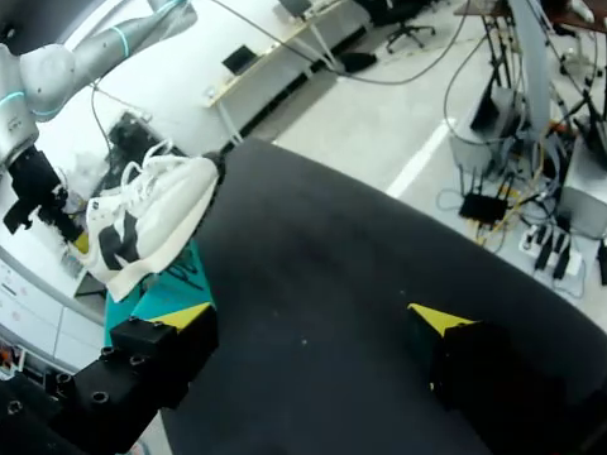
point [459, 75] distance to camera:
159 centimetres
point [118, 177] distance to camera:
231 centimetres
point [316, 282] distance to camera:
43 centimetres
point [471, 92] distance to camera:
143 centimetres
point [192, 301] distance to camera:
49 centimetres
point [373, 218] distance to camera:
44 centimetres
